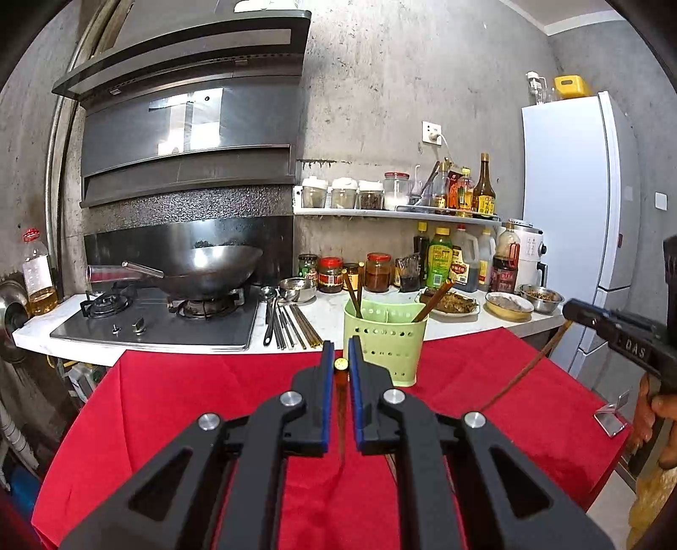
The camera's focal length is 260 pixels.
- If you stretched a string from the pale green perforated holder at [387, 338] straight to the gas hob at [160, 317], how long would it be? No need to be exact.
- about 0.62m
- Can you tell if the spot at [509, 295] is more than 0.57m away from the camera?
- yes
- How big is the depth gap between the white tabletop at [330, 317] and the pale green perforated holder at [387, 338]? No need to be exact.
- about 0.31m
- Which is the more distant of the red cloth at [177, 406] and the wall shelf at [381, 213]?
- the wall shelf
